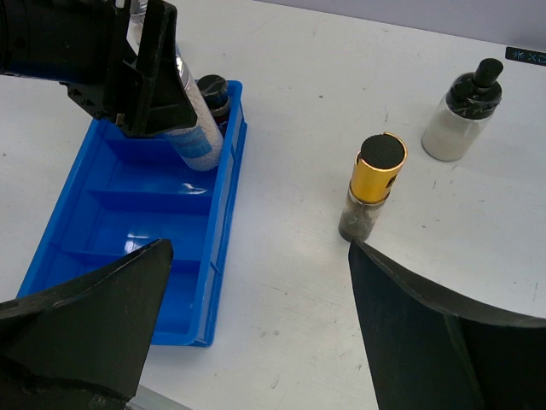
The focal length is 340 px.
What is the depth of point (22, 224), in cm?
48.2
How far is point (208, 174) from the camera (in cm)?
49.0
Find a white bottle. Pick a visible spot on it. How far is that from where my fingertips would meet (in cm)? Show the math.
Where the fingertips would meet: at (258, 247), depth ≈ 14.9 cm
White bottle: at (463, 113), depth ≈ 40.6 cm
Ahead = object depth − fingertip depth = 40.6 − 14.9 = 25.7 cm
Right of the fingertips ≈ 24.0 cm
Down from the fingertips ≈ -13.5 cm
Distance = √(ahead² + right² + down²) = √(25.7² + 24.0² + (-13.5)²) = 37.7 cm
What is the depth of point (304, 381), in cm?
36.7
